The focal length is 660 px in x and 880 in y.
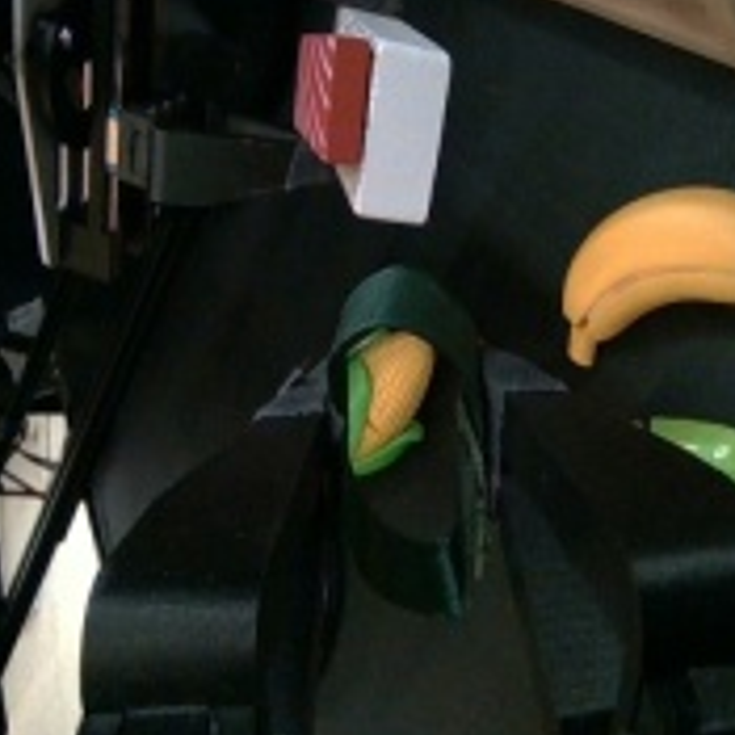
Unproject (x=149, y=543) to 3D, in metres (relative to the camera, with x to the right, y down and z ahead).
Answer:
(-0.026, 0.016, 0.080)

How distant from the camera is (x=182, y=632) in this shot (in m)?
0.072

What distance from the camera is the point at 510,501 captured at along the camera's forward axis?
0.123 metres

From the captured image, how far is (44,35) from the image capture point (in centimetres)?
23.6

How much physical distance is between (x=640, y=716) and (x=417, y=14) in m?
0.381

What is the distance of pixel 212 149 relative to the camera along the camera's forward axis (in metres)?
0.250

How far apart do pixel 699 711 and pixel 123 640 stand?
61mm

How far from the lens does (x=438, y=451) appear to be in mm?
337

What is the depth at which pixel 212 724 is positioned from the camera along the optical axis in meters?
0.072

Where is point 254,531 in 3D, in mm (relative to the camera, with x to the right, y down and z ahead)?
(-14, 15, 83)

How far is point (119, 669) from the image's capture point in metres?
0.072

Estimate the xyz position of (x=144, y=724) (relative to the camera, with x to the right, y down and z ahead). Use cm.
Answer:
(-2.4, 2.8, 7.2)

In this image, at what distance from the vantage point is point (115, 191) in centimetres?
26.6

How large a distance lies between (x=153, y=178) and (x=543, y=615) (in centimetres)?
19.6

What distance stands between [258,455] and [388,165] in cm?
11.9

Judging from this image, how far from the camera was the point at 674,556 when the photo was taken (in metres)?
0.074

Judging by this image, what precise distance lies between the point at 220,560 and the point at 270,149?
198 millimetres

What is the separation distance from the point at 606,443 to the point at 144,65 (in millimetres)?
221
